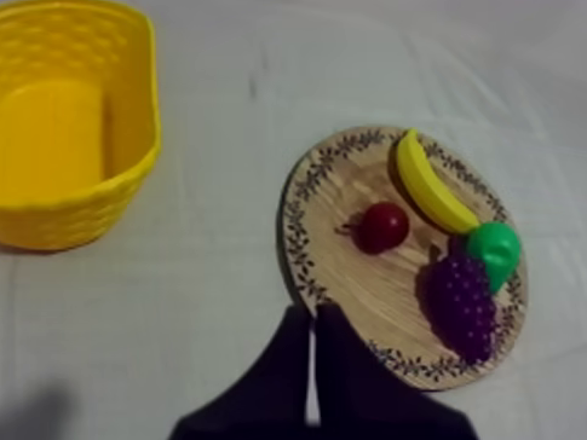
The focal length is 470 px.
Pick the farther one: the round wooden board or the basket. Answer: the round wooden board
gripper aperture needed for the small red fruit at column 381, row 232, in centimetres? Roughly is fine. Answer: approximately 6 cm
Let me know the depth of the small red fruit at column 381, row 232. I need it in centimetres. Roughly is fine. Answer: approximately 47 cm
